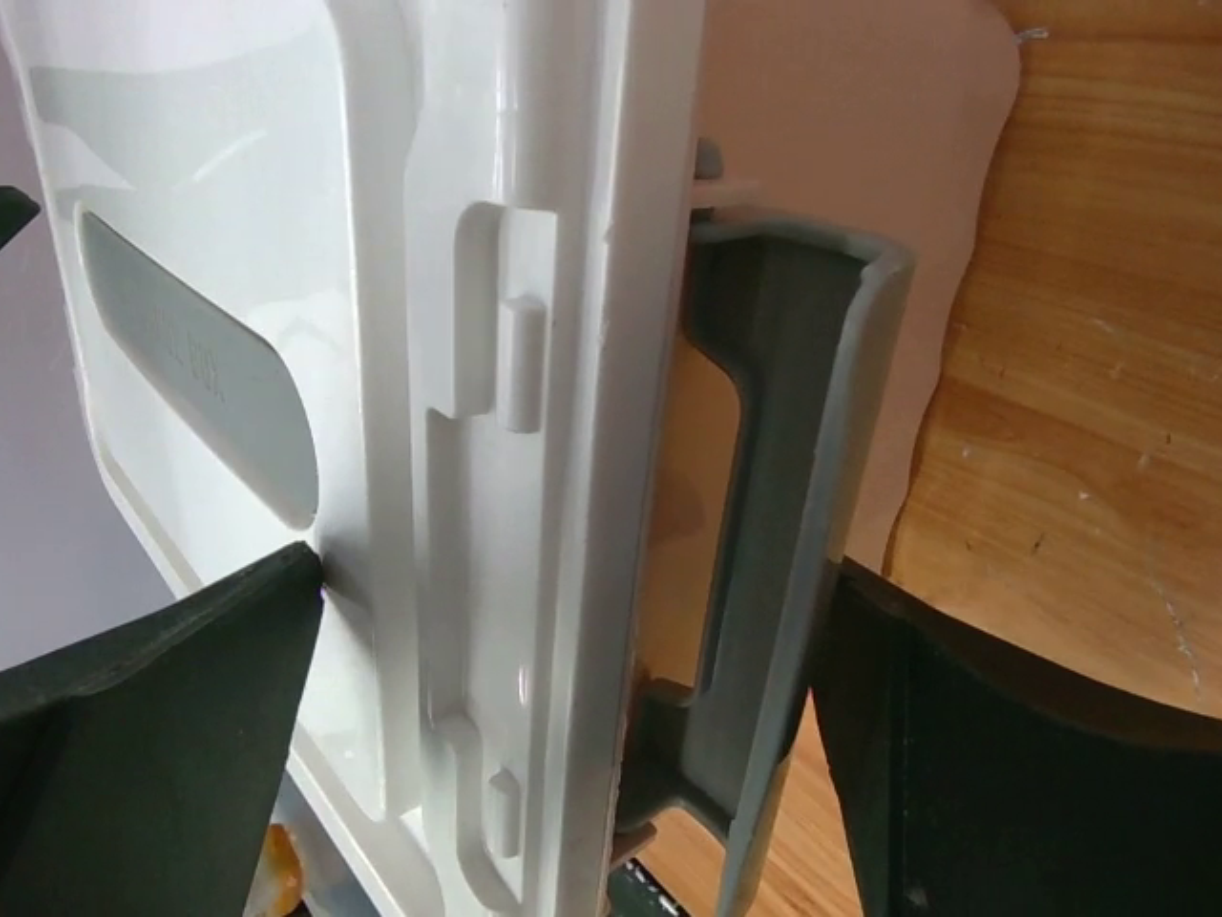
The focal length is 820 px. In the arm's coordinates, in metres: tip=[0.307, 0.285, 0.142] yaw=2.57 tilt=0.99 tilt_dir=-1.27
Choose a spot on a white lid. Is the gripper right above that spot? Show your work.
White lid: pixel (365, 182)
Where the gripper would land: (890, 445)
Gap right in the image ≈ 0.009 m, after correcting for the viewing angle (in raw pixels, the point is left of the landing spot)
Gap up in the image ≈ 0.065 m
Image right, in the arm's axes = (cos(yaw), sin(yaw)) = (cos(2.57), sin(2.57)) = (-0.841, 0.541)
Image up, in the arm's axes = (-sin(yaw), cos(yaw)) = (-0.541, -0.841)
Move = gap right × image right + gap up × image up = 0.009 × (-0.841, 0.541) + 0.065 × (-0.541, -0.841) = (-0.043, -0.050) m
Target = tip + move = (0.307, 0.285) + (-0.043, -0.050) = (0.264, 0.235) m
Distance to move = √((-0.043)² + (-0.050)²) = 0.066 m
Lined up (within 0.02 m)? 0.066 ≥ 0.02, so no
